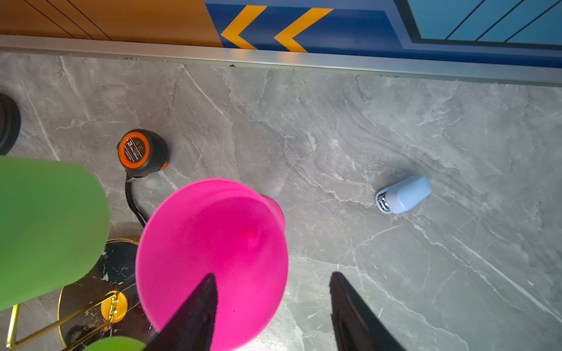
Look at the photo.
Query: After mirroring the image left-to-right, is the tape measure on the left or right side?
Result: Right
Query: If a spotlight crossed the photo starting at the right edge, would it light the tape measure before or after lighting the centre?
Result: After
